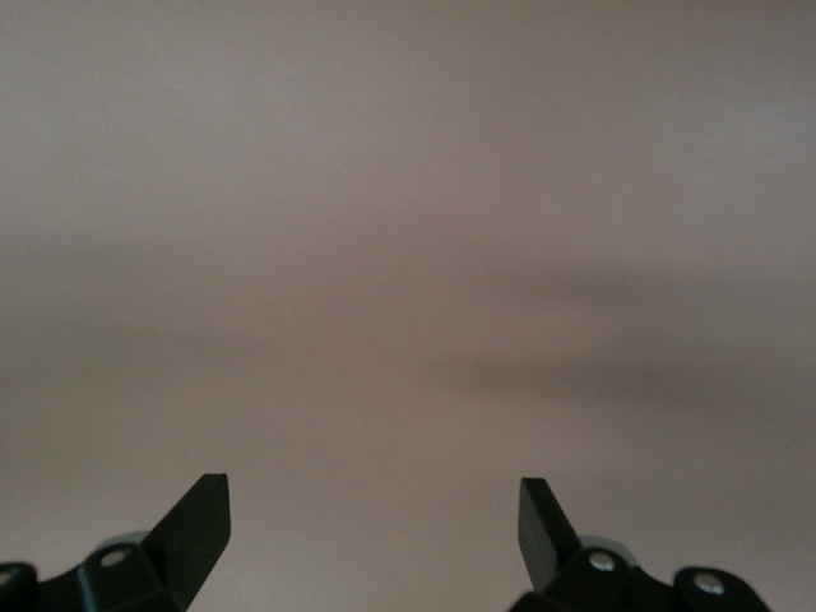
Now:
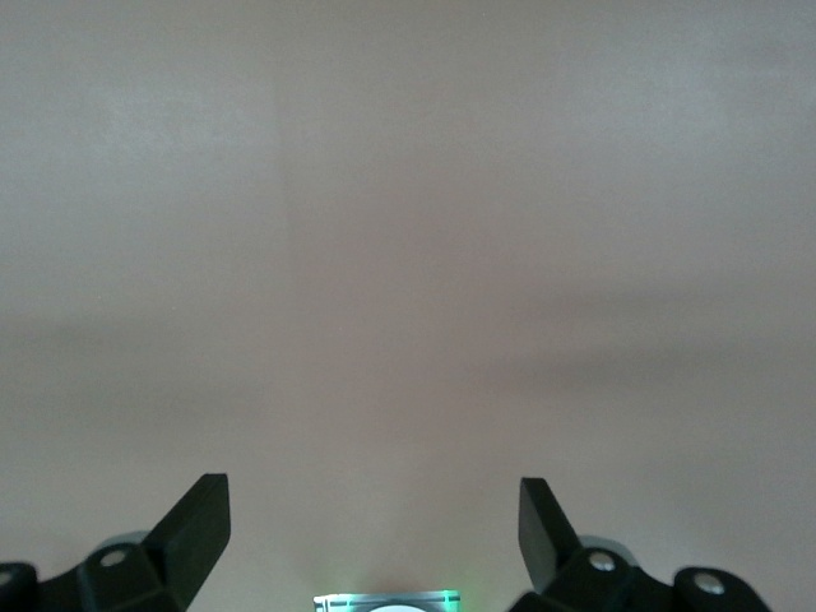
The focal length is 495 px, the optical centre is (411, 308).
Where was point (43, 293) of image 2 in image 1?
[190, 346]
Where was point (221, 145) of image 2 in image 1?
[429, 207]
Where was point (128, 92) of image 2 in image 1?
[330, 132]
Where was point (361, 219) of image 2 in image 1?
[578, 313]
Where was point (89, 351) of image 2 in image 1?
[230, 415]
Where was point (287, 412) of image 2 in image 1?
[442, 511]
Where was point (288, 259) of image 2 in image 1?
[481, 346]
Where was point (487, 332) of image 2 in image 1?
[696, 457]
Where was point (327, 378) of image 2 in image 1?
[496, 481]
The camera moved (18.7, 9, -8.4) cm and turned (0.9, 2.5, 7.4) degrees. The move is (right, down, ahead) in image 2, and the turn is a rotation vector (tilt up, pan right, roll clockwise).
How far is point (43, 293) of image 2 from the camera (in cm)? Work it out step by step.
Match in image 1: (190, 346)
Lens distortion: small
With the camera's turn undone = (190, 346) rotated by (-0.9, -2.5, -7.4) degrees = (171, 385)
Shift in x = 171 - 43 = 128 px
Pixels from centre = 171 - 411 = -240 px
Depth = (focal length * move right - pixels from centre * move ahead) / shift = (495 * 18.7 - (-240) * (-8.4)) / 128 = (9256.5 - 2016) / 128 = 7240.5 / 128 = 56.6 cm
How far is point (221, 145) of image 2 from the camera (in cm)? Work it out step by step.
Match in image 1: (429, 207)
Lens distortion: small
With the camera's turn undone = (429, 207) rotated by (-0.9, -2.5, -7.4) degrees = (395, 215)
Shift in x = 395 - 221 = 174 px
Pixels from centre = 395 - 411 = -16 px
Depth = (focal length * move right - pixels from centre * move ahead) / shift = (495 * 18.7 - (-16) * (-8.4)) / 174 = (9256.5 - 134.4) / 174 = 9122.1 / 174 = 52.4 cm
